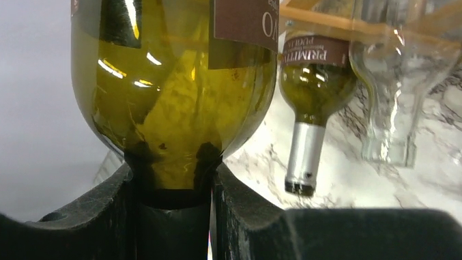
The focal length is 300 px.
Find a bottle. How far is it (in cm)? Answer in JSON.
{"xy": [175, 14], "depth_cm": 7.8}
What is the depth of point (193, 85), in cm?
8.3
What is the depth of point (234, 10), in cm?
8.4
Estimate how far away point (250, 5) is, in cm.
8.7
